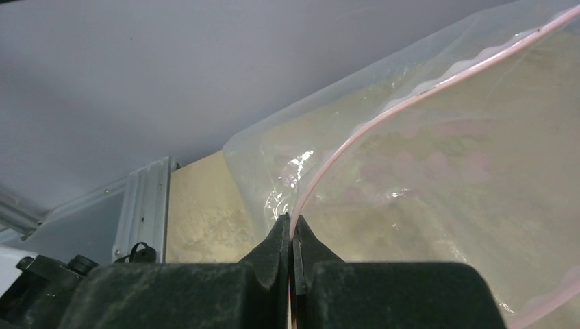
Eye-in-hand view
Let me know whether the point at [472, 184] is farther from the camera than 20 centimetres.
yes

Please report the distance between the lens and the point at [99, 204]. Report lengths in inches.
roughly 22.1 inches

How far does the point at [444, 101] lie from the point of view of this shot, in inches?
roughly 17.4 inches

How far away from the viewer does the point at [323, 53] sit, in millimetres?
roughly 500 millimetres

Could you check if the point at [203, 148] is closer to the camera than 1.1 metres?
yes

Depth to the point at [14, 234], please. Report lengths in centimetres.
roughly 57.1 centimetres

